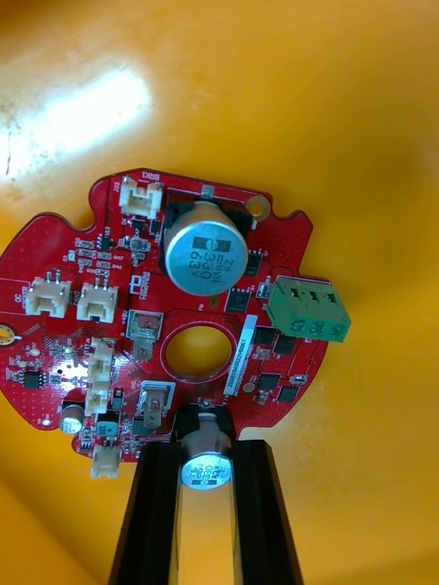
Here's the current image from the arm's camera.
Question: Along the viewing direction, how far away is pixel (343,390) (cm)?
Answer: approximately 11 cm

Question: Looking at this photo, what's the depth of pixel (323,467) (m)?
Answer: approximately 0.13 m

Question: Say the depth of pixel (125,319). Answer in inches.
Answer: approximately 4 in

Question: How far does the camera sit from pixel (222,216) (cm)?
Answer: approximately 7 cm

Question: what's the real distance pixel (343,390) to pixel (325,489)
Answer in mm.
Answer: approximately 45 mm

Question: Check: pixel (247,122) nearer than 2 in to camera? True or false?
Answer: false

